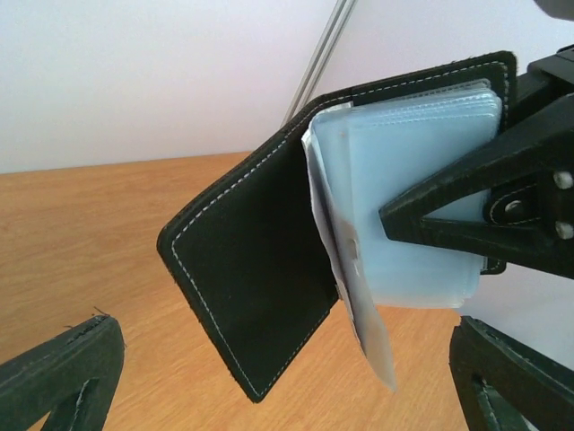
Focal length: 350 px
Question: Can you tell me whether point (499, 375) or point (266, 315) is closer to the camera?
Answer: point (499, 375)

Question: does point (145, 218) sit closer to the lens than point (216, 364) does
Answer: no

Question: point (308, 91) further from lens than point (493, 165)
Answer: yes

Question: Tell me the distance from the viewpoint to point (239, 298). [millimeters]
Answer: 136mm

